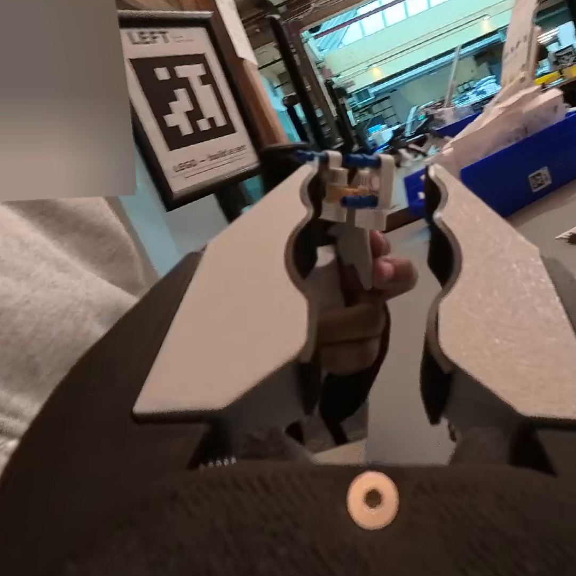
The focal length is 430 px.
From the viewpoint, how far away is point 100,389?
0.254 ft

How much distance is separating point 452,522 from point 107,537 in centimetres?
3.8

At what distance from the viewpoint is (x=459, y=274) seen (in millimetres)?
84

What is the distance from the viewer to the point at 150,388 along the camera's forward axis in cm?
7.6

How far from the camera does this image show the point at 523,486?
0.171 feet

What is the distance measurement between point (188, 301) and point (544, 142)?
0.689 meters

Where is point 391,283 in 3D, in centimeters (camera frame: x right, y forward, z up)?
(5.6, 22.3, 0.5)

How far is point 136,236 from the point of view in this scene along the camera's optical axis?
3.741 meters

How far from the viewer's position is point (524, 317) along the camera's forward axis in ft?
0.240

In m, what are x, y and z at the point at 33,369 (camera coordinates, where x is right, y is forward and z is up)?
(-0.121, 0.259, -0.034)

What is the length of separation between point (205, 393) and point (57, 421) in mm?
20

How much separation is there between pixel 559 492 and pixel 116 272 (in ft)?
1.081

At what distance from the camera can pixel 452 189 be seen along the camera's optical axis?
4.17 inches

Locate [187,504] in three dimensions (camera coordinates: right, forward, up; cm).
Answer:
(-1.0, 5.9, -2.3)

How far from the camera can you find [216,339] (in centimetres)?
8.1

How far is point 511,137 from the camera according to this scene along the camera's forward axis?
0.604 meters
